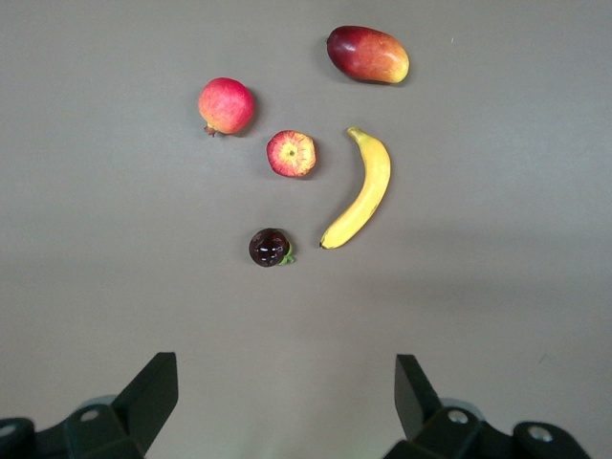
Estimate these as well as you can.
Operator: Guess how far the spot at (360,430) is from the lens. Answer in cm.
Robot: Its depth is about 65.0cm.
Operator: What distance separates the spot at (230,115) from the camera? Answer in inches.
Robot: It's about 20.6in away.
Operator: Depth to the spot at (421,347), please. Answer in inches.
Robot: Depth: 24.3in.
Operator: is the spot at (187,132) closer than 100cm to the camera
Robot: Yes.
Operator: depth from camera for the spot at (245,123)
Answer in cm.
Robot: Close to 55.5cm.
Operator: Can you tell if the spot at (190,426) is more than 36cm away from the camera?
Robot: Yes.
